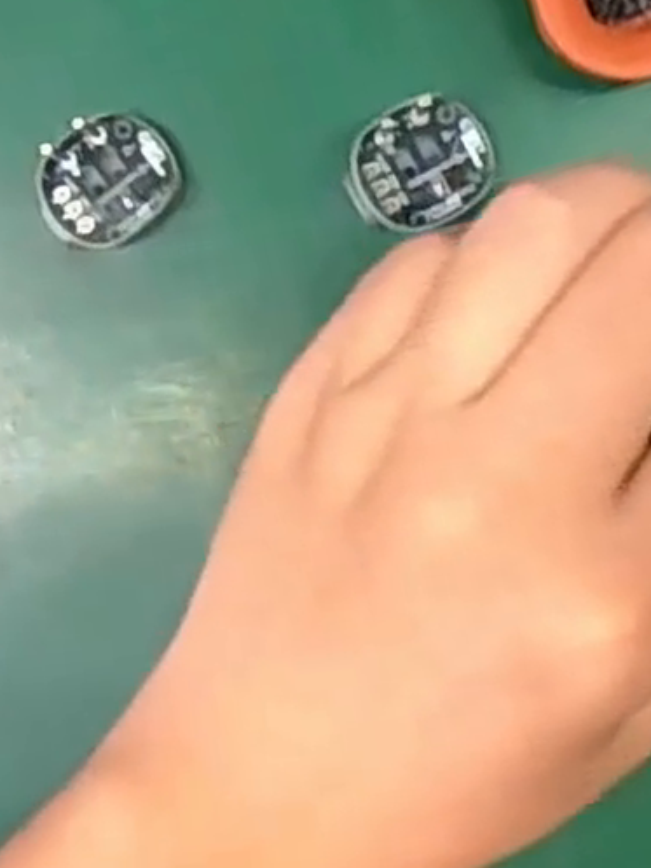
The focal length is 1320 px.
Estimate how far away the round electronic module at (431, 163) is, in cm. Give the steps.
Opposite edges: (348, 163), (497, 163)
True span ≈ 3.0 cm
Span in pixels = 497 − 348 = 149 px
Distance from the camera = focal length × true span / span in pixels = 1320 × 3.0 / 149 = 26.6 cm
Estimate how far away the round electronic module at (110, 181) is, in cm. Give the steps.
Opposite edges: (36, 181), (183, 181)
True span ≈ 3.1 cm
Span in pixels = 183 − 36 = 147 px
Distance from the camera = focal length × true span / span in pixels = 1320 × 3.1 / 147 = 27.8 cm
